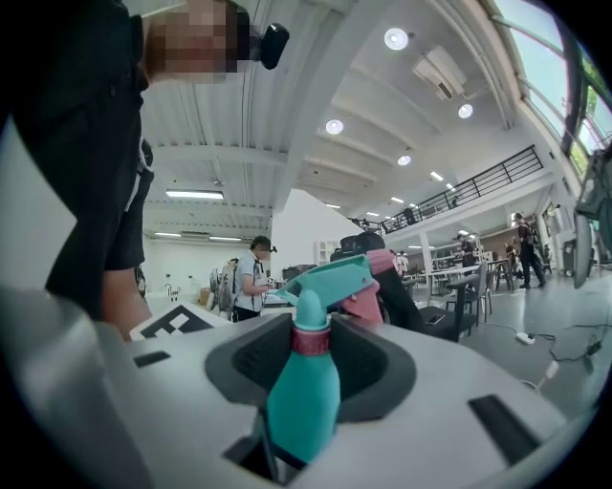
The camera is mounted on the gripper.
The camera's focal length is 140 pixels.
Q: What's nearer the camera in this picture, the spot at pixel 387,309 or the spot at pixel 345,188? Format: JSON
A: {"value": "spot at pixel 387,309"}
Q: I'd like the distance from the camera to the spot at pixel 182,193. Use m. Format: JSON
A: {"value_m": 2.1}
Q: Which would the camera see as farther away: the spot at pixel 313,167 or the spot at pixel 241,124? Format: JSON
A: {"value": "spot at pixel 313,167"}
Q: the depth at the spot at pixel 326,244 in m? Format: JSON
A: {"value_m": 4.3}
Q: Estimate the true distance between the spot at pixel 430,149 and the spot at pixel 345,188. Use m. Format: JSON
A: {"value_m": 4.5}
